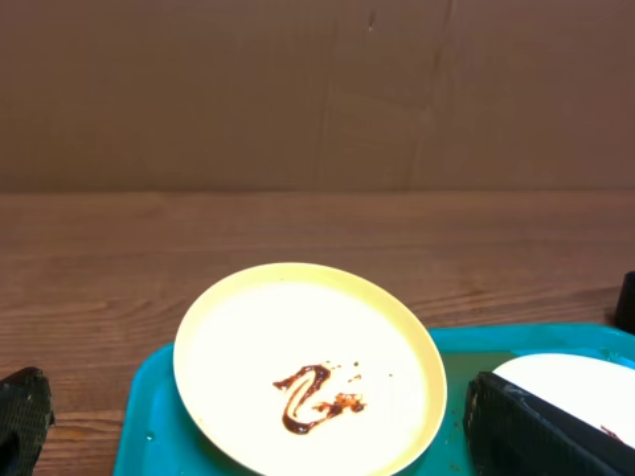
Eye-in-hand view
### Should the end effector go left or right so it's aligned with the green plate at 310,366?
right

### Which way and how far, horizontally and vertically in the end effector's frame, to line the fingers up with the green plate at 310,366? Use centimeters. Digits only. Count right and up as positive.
3.8, -14.5

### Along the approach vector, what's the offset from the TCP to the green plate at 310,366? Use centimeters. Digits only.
16.5

